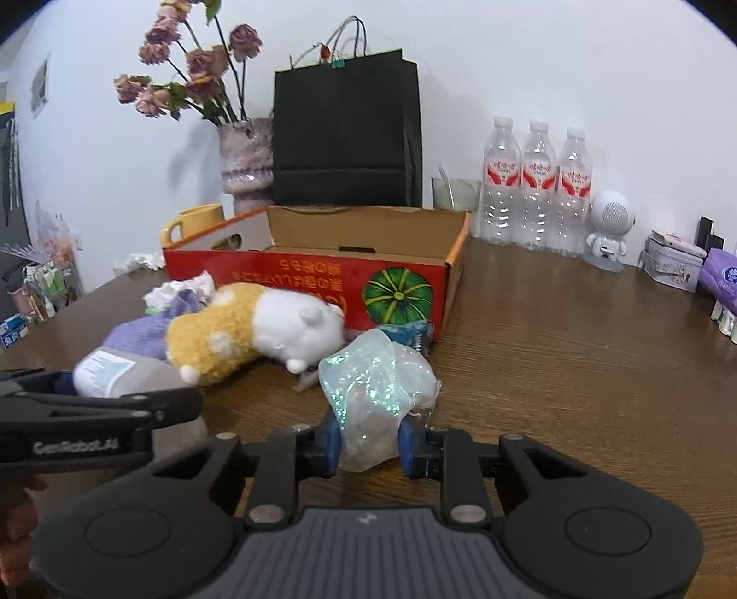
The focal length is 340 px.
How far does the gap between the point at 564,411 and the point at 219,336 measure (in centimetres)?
25.1

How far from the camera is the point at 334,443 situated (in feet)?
0.326

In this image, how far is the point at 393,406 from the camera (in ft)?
0.422

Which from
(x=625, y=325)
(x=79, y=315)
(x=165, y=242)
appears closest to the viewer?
(x=625, y=325)

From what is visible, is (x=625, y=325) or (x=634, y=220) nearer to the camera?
(x=625, y=325)

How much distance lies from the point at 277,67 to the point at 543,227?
24.86 inches

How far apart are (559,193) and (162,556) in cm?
60.6

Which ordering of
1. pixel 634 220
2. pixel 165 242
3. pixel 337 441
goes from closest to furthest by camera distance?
pixel 337 441 → pixel 634 220 → pixel 165 242

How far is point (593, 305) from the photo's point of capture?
0.352 m

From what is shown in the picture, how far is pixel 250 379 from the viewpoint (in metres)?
0.255

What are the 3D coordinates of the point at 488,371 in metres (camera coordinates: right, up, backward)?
(0.093, -0.031, -0.255)

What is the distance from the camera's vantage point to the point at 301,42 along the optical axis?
510mm

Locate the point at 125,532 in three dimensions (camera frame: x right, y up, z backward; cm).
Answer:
(-4.3, -3.5, -4.1)

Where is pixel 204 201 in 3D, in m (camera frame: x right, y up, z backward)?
(-0.444, 0.350, -0.801)

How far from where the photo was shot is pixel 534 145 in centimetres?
45.4

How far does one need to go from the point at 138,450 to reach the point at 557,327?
0.349 m

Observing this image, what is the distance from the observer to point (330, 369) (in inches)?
5.56

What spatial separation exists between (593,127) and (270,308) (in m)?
0.593

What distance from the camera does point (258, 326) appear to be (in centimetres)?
24.6

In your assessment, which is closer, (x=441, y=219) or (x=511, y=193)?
(x=441, y=219)

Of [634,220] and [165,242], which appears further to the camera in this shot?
[165,242]

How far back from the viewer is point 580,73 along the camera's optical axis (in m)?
0.373

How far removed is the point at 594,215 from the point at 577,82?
9.63 inches
